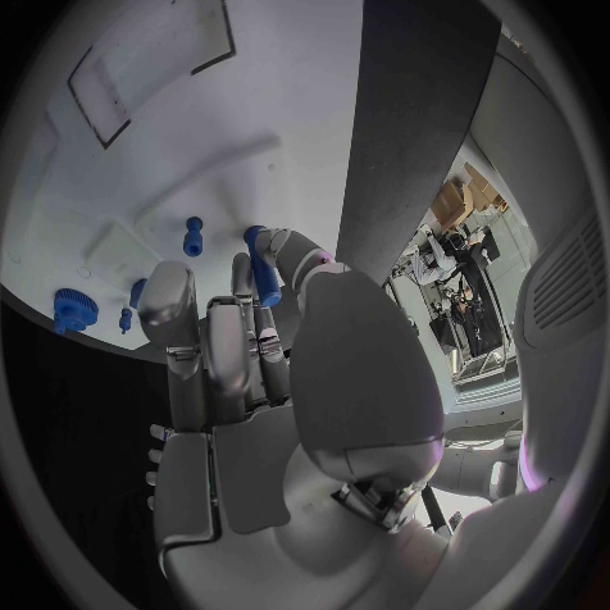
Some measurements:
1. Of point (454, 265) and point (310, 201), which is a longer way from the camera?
Point (454, 265)
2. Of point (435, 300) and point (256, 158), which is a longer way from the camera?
Point (435, 300)
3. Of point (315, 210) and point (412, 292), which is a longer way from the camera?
Point (412, 292)
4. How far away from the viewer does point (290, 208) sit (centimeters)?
13.0 centimeters
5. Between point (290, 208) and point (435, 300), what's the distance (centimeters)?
331.0 centimeters
